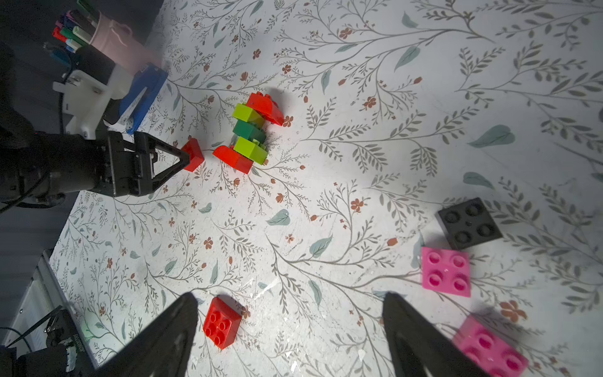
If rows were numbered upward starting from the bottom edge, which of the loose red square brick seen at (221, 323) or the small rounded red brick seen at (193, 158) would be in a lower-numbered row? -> the loose red square brick
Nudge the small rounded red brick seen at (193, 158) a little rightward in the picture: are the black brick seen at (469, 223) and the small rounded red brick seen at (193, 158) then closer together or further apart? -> closer together
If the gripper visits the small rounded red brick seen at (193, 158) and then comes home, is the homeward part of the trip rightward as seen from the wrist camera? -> yes
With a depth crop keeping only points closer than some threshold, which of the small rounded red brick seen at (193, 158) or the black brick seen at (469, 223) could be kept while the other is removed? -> the black brick
